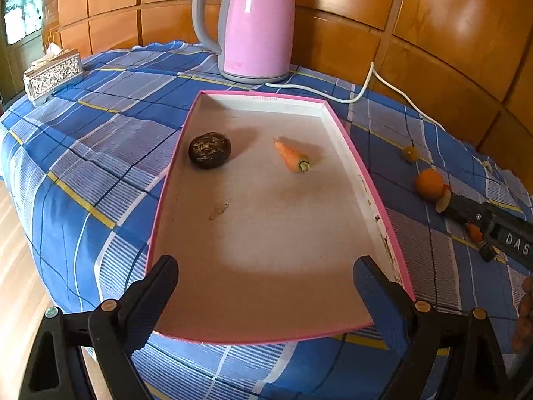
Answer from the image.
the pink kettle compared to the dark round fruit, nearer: The dark round fruit
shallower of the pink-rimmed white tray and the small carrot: The small carrot
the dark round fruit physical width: 1.7 inches
